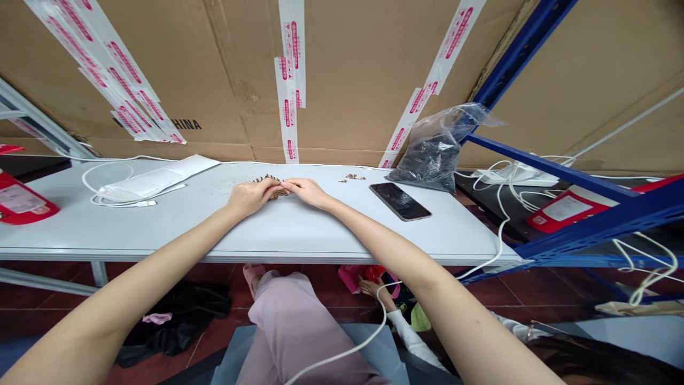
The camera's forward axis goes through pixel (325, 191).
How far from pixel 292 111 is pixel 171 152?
0.420 metres

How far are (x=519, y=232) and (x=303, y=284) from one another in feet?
1.757

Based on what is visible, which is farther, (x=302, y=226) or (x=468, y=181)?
(x=468, y=181)

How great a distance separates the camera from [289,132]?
1.592ft

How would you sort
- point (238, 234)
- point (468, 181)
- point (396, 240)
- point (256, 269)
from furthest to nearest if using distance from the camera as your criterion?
point (256, 269)
point (468, 181)
point (238, 234)
point (396, 240)

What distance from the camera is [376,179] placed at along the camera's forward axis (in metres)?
0.502

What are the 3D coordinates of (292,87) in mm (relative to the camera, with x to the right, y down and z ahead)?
(-79, -328, 395)

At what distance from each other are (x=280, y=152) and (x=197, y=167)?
248mm

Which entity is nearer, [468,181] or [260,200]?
[260,200]

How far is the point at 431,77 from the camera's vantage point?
1.252 ft

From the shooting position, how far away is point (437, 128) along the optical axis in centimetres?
40.4

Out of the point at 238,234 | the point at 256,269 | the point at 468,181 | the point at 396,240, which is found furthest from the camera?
the point at 256,269

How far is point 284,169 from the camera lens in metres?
0.525

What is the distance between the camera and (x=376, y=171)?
1.781 ft

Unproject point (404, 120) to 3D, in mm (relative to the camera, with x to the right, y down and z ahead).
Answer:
(217, -259, 459)

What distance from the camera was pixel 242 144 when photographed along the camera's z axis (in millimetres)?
526

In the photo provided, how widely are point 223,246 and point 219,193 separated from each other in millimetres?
202

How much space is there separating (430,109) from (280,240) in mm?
552

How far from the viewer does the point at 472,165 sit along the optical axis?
1.968ft

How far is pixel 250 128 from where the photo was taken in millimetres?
481

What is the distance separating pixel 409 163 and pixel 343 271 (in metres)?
0.798

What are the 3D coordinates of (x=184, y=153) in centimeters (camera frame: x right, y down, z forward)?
(-44.9, -16.1, 52.9)
